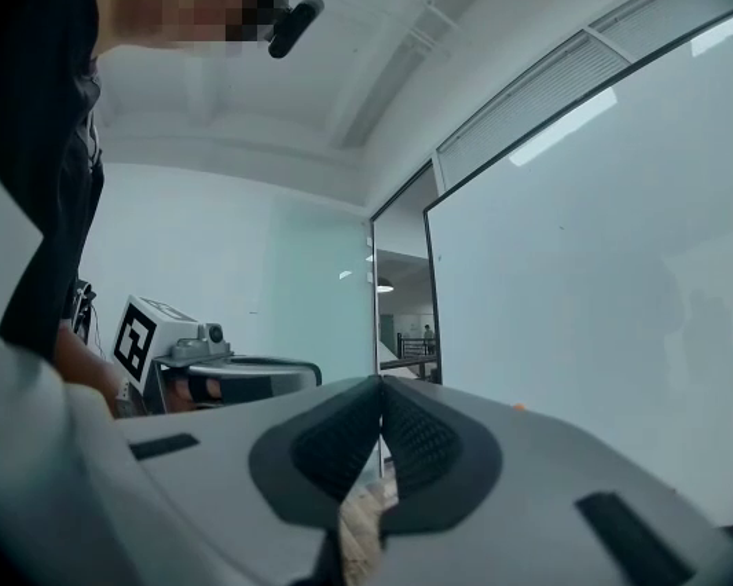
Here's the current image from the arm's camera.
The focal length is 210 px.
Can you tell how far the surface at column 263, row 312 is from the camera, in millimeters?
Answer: 1500 millimeters
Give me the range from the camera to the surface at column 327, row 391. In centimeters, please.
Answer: 9.0 centimeters
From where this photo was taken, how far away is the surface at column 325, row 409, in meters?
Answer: 0.077 meters
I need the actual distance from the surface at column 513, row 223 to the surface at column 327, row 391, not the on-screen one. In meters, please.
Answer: 0.558 meters
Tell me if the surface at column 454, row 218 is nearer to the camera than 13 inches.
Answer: nope
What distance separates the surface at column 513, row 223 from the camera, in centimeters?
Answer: 43.1 centimeters
